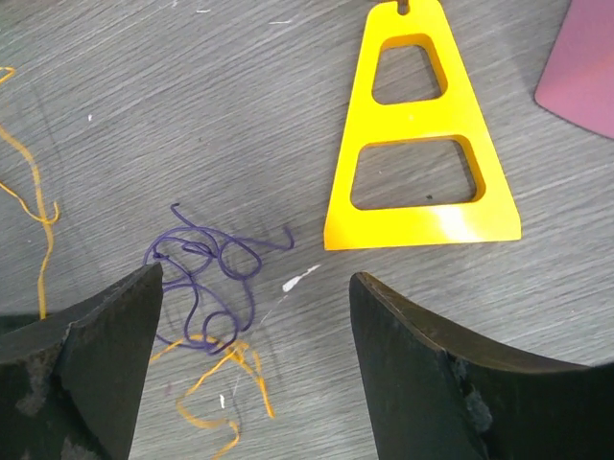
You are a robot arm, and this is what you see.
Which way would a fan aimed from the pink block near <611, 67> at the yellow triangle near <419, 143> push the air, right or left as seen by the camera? Left.
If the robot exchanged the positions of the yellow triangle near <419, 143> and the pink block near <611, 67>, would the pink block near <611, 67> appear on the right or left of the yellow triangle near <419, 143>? Left.
